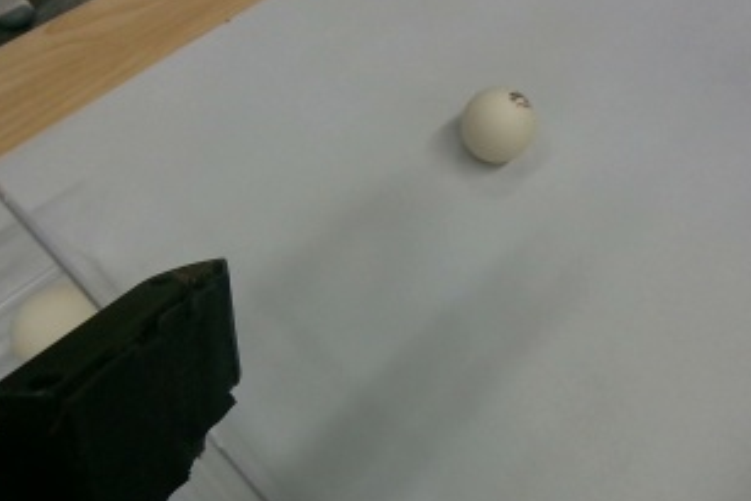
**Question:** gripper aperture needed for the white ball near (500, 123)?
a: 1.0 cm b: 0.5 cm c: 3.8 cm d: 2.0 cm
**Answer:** c

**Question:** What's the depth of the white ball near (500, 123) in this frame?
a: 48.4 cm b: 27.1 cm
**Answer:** b

